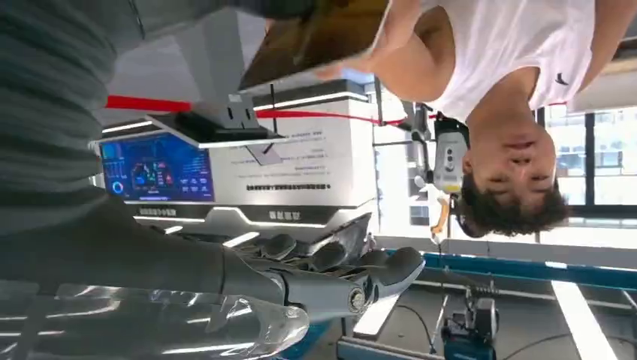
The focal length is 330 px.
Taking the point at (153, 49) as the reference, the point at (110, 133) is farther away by 513 centimetres.
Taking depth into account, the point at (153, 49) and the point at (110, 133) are 635 centimetres apart.
